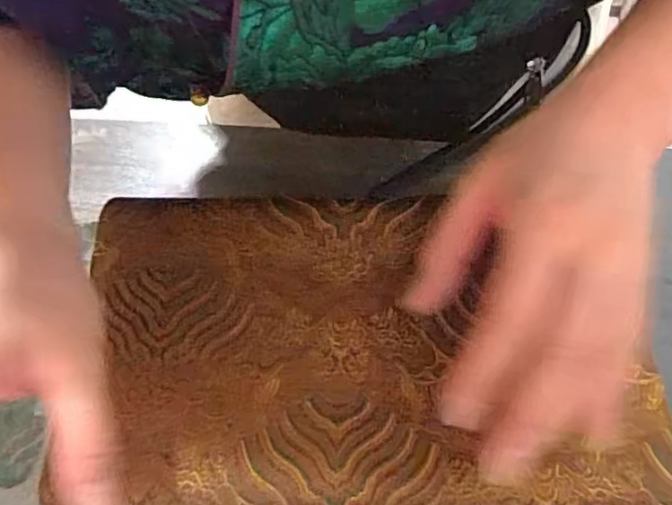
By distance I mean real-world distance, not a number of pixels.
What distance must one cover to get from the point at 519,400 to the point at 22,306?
0.623ft

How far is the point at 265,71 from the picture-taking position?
245mm

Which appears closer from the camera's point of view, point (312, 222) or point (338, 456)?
point (338, 456)

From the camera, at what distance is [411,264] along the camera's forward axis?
0.30 m

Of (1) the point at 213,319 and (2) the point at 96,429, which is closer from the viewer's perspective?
(2) the point at 96,429

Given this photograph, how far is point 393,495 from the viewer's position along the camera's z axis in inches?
10.12

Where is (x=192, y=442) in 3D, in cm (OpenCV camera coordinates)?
(-6.8, 9.1, 27.5)

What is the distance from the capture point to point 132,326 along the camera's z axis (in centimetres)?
30.3

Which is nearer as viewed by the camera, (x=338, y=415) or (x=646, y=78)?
(x=646, y=78)

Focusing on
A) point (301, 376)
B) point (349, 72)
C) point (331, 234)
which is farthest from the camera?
point (331, 234)

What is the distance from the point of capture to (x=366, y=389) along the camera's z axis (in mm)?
277

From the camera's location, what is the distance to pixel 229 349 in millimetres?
292

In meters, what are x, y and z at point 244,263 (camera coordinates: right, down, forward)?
(-0.049, 0.006, 0.311)

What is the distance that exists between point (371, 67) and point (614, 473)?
8.26 inches

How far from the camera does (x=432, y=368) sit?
27.6cm

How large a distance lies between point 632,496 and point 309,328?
0.548ft

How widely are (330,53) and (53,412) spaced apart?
0.18m

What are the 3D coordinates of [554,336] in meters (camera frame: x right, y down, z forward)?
(0.078, 0.030, 0.201)

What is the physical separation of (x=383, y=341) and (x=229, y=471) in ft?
0.31

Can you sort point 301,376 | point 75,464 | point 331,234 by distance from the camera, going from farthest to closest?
point 331,234, point 301,376, point 75,464

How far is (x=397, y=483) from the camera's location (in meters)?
0.26

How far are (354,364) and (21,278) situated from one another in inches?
5.88

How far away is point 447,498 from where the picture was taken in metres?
0.25
